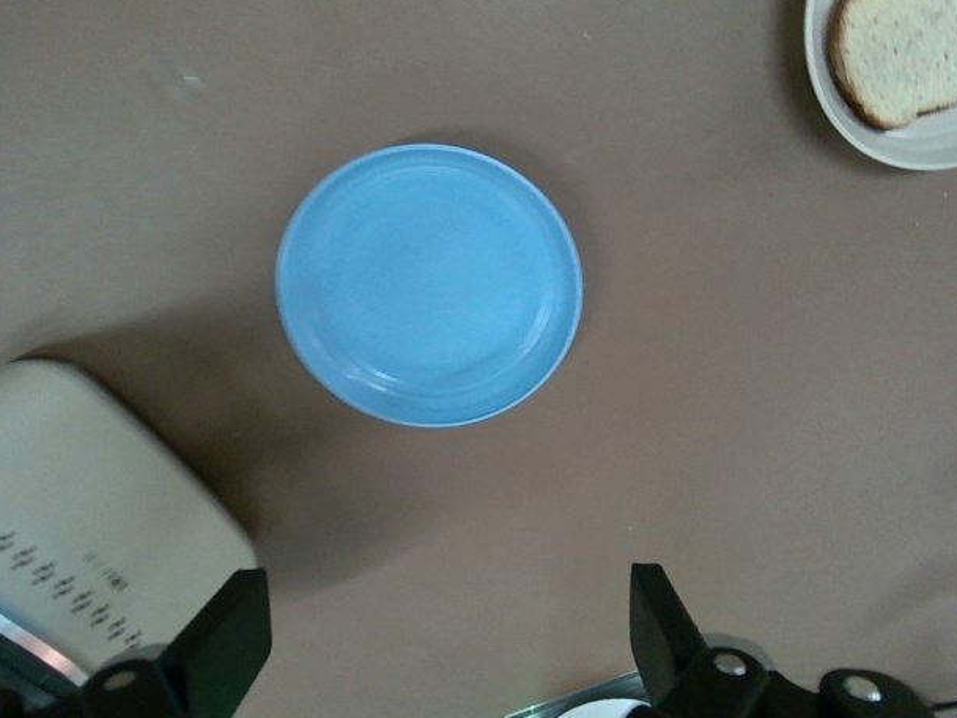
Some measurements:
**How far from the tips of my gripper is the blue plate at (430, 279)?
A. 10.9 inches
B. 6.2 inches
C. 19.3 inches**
A. 10.9 inches

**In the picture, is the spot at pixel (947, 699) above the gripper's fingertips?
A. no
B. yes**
A. no

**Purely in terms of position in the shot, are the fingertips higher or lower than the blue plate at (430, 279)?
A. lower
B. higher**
A. lower

